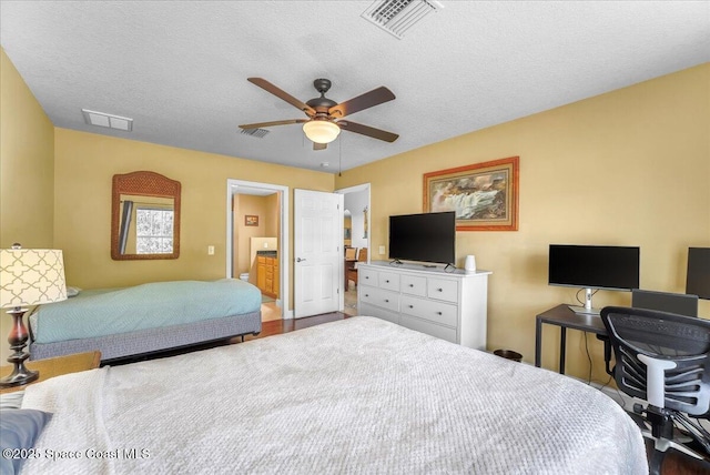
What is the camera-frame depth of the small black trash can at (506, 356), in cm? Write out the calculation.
Opposite edges: (493, 351), (522, 359)
Physical size parallel to the image plane: about 29.3 cm
Apparent size = sqrt((522 - 493)^2 + (359 - 351)^2) = 30 px
Focal length: about 290 px
Depth = focal length * physical size / apparent size = 290 * 29.3 / 30 = 283.2 cm
